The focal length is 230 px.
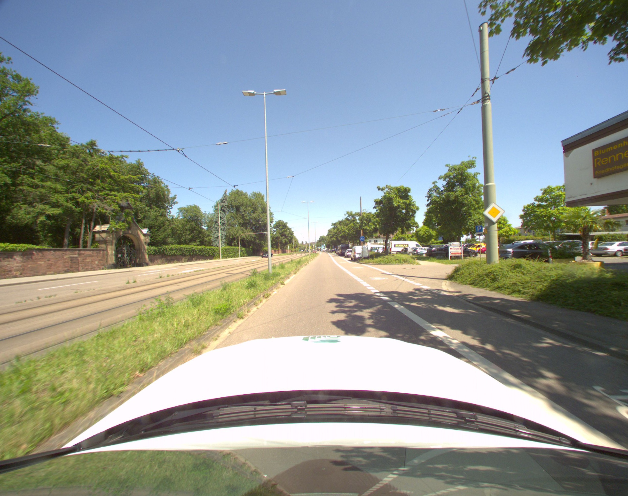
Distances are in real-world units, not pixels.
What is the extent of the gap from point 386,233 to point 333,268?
13737mm

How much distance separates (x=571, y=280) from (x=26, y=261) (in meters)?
27.9

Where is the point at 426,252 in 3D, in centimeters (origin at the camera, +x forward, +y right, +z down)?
(3276, 1499, 83)

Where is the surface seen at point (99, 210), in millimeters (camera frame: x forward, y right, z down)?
(21230, -19810, -3258)

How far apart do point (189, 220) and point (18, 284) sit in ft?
132

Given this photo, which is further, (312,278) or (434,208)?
(434,208)

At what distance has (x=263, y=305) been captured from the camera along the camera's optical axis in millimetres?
6532

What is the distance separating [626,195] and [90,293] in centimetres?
2370

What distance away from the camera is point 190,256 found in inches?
1402

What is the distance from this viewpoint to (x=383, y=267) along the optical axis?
18.1m

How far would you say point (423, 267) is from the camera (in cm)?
1803

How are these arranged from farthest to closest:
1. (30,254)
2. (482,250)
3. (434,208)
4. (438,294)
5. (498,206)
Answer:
(482,250) > (434,208) > (30,254) > (498,206) > (438,294)

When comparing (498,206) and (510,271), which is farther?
(498,206)

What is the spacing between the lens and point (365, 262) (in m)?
24.5

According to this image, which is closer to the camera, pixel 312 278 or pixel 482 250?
pixel 312 278

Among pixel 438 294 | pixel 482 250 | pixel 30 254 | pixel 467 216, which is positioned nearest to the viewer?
pixel 438 294

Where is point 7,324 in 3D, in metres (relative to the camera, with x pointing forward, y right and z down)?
(5.69, -7.53, 1.85)

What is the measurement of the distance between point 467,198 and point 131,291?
82.9 feet

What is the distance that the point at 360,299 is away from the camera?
7.01 m

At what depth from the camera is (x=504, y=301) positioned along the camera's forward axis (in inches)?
252

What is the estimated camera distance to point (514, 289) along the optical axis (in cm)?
703

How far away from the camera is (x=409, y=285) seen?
9.95 m

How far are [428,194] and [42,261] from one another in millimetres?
32797
